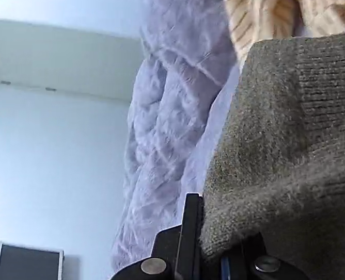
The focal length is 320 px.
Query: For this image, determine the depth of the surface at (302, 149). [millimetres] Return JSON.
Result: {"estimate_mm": 94}
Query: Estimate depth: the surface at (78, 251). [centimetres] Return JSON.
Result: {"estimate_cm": 190.2}
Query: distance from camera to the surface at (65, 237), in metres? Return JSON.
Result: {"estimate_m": 1.953}
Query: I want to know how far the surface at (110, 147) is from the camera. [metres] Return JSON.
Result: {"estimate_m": 2.693}
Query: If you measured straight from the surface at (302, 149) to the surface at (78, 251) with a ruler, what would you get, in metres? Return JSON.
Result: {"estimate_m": 2.052}
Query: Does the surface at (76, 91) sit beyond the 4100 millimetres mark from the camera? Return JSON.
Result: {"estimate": false}
